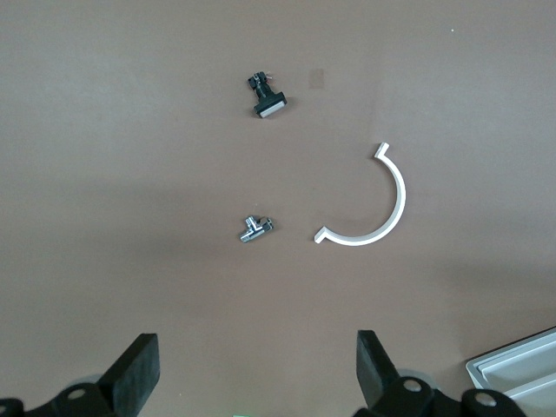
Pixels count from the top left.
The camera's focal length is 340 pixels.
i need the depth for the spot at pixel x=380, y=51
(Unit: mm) Approx. 513 millimeters
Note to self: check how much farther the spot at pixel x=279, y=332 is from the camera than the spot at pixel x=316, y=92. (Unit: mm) Approx. 86 millimeters
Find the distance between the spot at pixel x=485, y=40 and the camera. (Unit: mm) Approx. 502 millimeters
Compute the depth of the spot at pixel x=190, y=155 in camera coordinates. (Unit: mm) Approx. 561 millimeters
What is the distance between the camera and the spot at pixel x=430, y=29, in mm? Approx. 503 millimeters
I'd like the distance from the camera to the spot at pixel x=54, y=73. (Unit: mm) Approx. 546 millimeters
